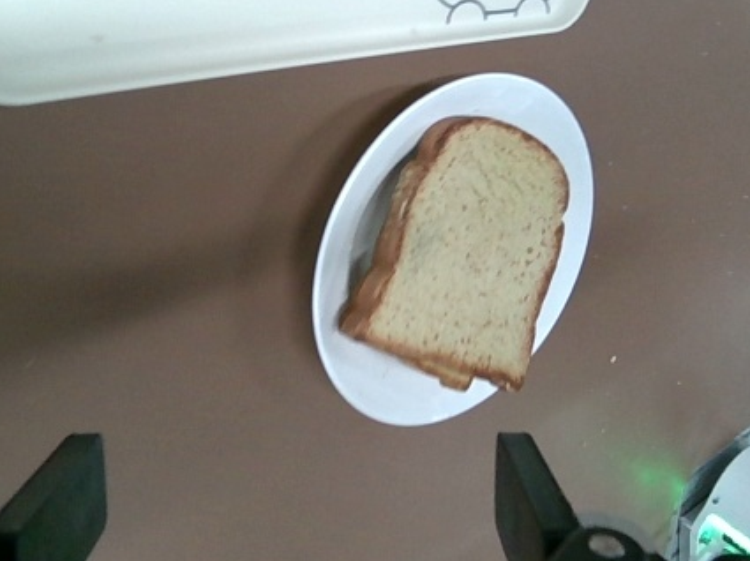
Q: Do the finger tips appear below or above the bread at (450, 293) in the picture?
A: The finger tips appear below the bread at (450, 293) in the picture.
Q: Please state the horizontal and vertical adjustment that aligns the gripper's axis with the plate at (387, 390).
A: It's 3.6 cm right and 8.1 cm down in the gripper's frame.
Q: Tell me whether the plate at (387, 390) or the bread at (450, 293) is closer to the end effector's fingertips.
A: The bread, it's closer.
